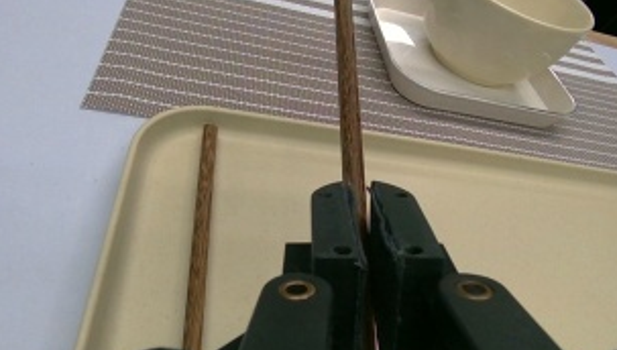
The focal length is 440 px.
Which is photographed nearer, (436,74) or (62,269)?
(62,269)

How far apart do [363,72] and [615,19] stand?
1.31 m

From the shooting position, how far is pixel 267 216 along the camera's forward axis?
0.647 ft

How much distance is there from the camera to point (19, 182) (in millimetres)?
180

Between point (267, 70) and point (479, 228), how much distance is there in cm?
15.8

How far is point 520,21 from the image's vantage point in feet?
0.90

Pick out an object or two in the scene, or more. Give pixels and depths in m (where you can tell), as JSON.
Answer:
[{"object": "thin brown wooden chopstick", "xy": [349, 104]}, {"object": "cream rectangular tray", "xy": [595, 257], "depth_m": 0.238}]

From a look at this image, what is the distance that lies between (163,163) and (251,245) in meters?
0.06

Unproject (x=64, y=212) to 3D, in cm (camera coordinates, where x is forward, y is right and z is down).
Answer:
(17.5, -9.7, 1.5)

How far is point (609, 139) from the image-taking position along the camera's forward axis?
0.34 m

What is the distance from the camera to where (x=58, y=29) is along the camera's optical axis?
0.26 m

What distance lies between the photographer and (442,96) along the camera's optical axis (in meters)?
0.29

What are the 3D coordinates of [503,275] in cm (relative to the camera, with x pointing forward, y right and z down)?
(21.1, 9.5, 4.9)

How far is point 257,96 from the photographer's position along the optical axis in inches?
10.23

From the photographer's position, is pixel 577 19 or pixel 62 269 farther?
pixel 577 19

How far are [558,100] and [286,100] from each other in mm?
216

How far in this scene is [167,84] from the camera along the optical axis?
24.6 cm

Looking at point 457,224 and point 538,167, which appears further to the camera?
point 538,167
